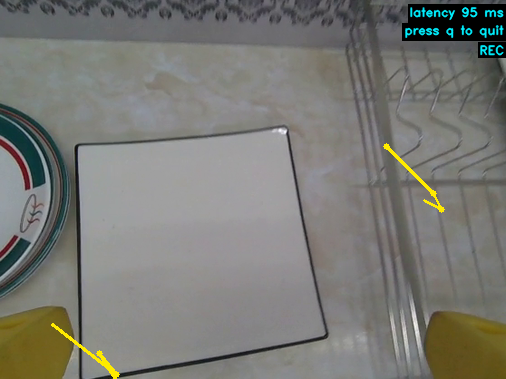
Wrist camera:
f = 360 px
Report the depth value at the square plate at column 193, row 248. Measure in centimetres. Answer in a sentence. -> The square plate at column 193, row 248 sits about 35.2 centimeters away.
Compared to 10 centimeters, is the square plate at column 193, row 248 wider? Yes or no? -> Yes
